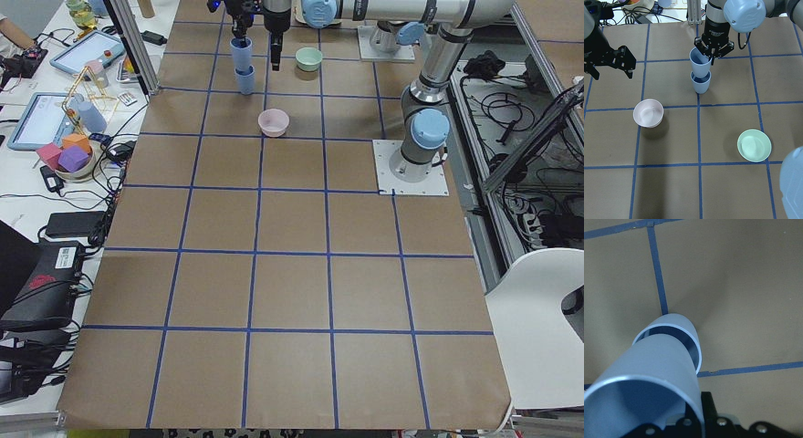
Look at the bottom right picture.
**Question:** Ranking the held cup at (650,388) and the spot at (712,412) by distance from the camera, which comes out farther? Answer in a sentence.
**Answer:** Between the spot at (712,412) and the held cup at (650,388), the one that lies farther from the camera is the held cup at (650,388).

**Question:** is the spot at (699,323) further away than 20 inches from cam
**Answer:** no

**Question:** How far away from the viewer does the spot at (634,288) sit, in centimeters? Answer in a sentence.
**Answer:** The depth of the spot at (634,288) is 31.1 centimeters.

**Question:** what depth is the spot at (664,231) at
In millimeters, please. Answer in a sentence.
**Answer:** From where the picture was taken, the spot at (664,231) is about 287 millimeters away.

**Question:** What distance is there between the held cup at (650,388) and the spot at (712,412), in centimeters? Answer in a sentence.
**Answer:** The 3D distance between the held cup at (650,388) and the spot at (712,412) comes to 9.6 centimeters.

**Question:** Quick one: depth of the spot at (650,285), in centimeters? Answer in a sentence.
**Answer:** In camera coordinates, the spot at (650,285) has a depth of 30.9 centimeters.

